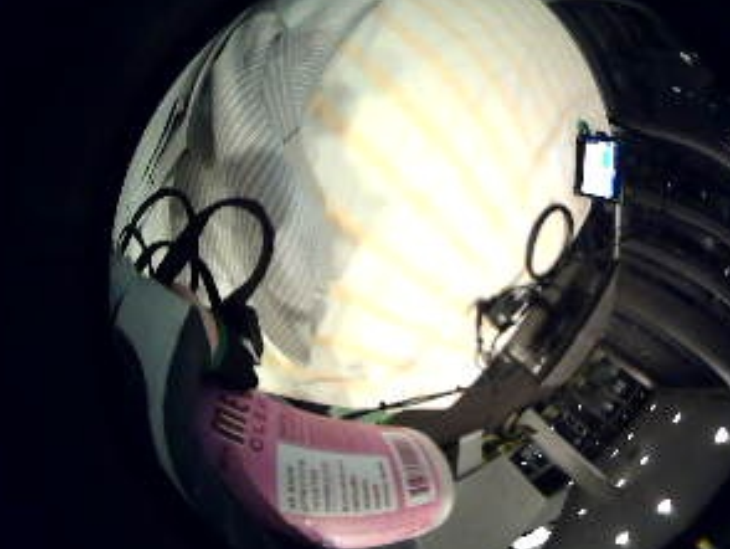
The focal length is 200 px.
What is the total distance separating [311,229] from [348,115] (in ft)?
0.389

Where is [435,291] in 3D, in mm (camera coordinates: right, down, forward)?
(92, 23, 257)

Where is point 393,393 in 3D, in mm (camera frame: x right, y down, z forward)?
(39, 220, 335)

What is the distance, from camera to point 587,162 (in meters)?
0.159

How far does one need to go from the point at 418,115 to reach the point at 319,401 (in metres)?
0.434

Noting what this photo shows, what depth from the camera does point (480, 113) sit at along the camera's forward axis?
16.2 cm

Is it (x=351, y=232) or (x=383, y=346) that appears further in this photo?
(x=383, y=346)

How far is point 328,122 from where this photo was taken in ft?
0.535

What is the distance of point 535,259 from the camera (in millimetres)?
262

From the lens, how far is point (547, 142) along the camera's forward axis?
6.91 inches

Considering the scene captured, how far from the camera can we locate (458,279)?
0.833ft

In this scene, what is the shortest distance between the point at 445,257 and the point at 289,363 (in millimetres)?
263

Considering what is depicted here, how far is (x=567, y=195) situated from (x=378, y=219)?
0.354m

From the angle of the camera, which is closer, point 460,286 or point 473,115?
point 473,115

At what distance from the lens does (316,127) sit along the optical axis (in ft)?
0.536

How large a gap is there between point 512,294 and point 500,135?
24.7 cm

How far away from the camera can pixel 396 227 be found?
215 mm

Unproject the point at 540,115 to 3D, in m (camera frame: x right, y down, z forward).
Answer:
(0.234, -0.246, 0.156)

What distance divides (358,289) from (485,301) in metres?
0.199

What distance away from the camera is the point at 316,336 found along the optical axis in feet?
0.844

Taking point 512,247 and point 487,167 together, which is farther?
point 512,247
